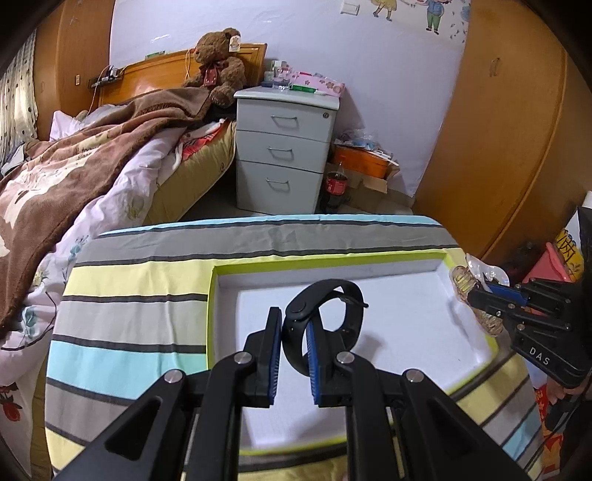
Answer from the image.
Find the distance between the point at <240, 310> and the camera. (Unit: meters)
0.197

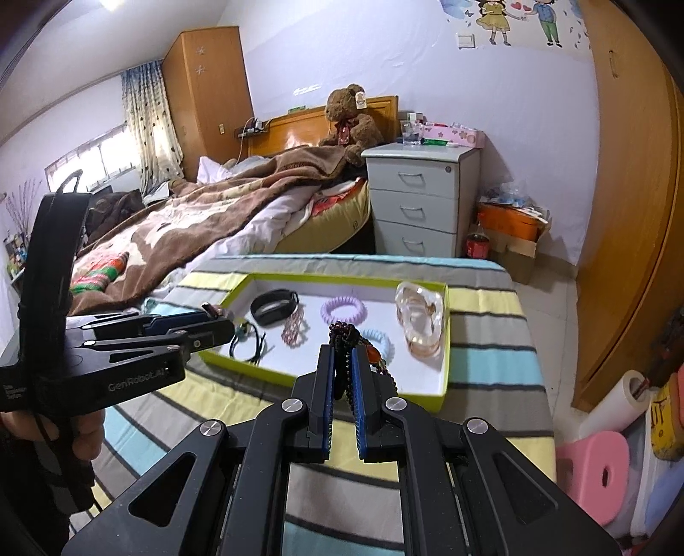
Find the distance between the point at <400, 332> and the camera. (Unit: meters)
0.289

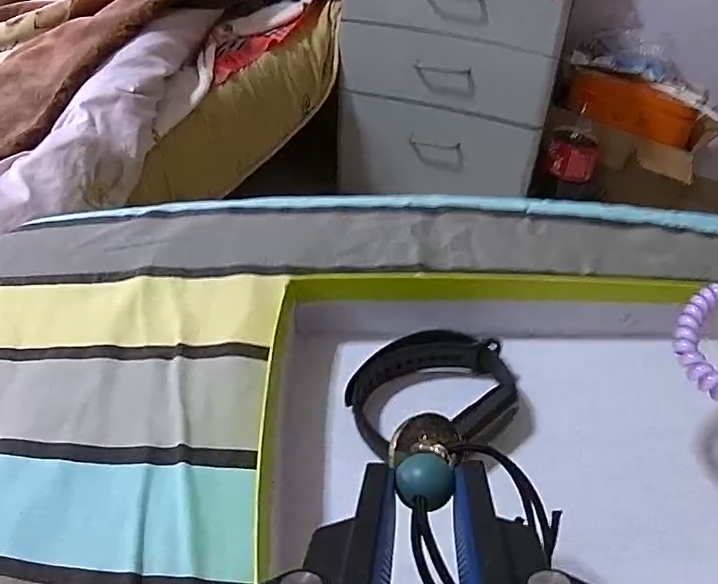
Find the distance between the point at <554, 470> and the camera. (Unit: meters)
0.191

